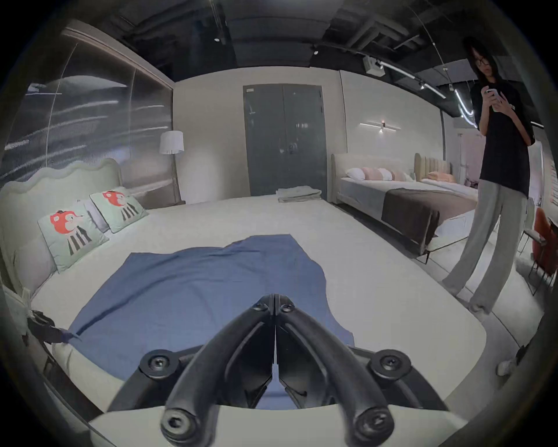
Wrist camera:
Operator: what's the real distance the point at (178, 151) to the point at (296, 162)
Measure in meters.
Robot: 1.98 metres
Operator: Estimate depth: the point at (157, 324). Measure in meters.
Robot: 0.23 metres
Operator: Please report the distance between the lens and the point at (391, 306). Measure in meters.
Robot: 0.25 metres
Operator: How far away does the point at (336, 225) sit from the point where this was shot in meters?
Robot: 0.67 metres
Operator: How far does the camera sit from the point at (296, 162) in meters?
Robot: 2.84 metres
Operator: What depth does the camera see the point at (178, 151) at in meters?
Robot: 2.00 metres
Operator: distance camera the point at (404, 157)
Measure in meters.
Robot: 2.90 metres
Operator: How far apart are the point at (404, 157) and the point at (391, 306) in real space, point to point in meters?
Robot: 4.13 metres
